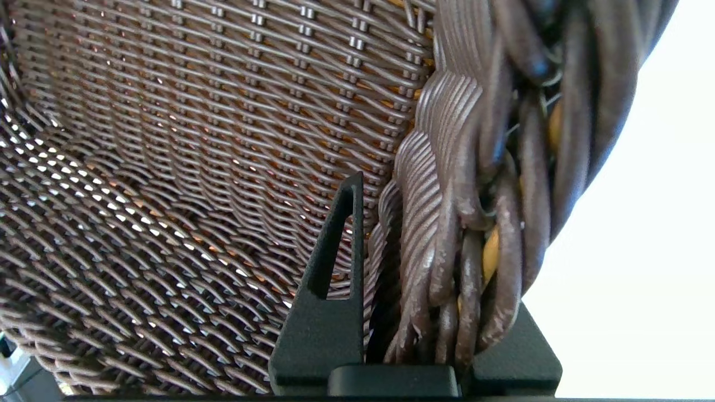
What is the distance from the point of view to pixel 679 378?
0.889 ft
